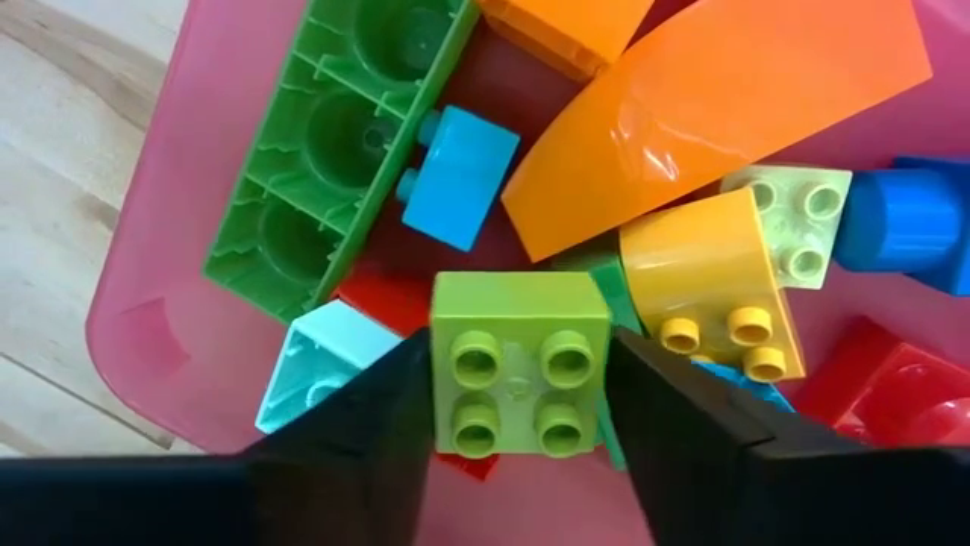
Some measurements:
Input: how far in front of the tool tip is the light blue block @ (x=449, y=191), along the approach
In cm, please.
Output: Around 2.6cm to go.
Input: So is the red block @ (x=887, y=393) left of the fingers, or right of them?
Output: Right, judging by the image.
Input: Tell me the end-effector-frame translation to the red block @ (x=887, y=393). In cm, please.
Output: Move 10.3cm right, 2.4cm down and 2.0cm forward.
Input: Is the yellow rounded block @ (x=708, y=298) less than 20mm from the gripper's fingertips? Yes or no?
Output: No.
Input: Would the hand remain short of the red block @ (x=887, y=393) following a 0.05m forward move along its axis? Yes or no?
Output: No.
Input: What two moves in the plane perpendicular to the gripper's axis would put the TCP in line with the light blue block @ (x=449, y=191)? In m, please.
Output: Go 0.018m left and 0.031m up.
